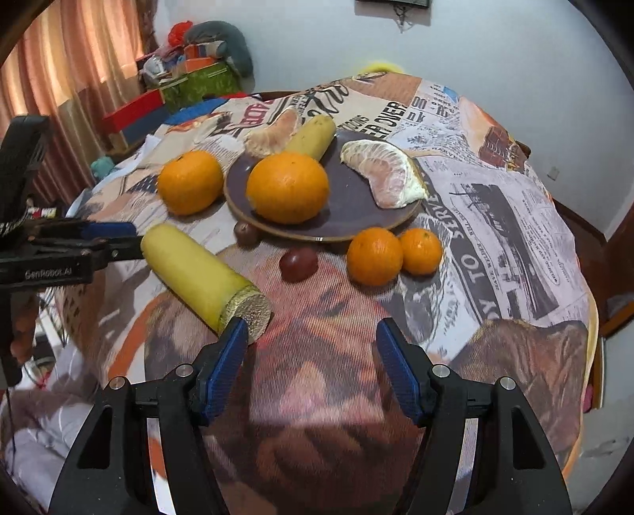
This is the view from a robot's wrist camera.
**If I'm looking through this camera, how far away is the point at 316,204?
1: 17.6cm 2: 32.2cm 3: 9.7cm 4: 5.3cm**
1

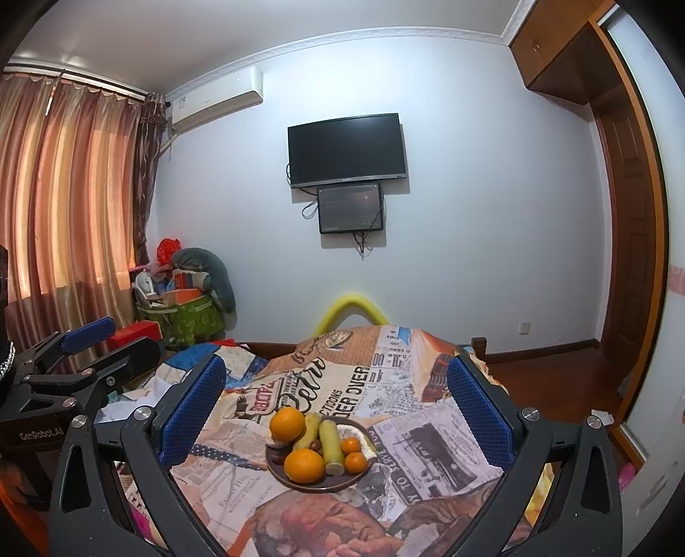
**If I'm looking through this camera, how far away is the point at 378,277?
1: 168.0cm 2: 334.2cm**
1

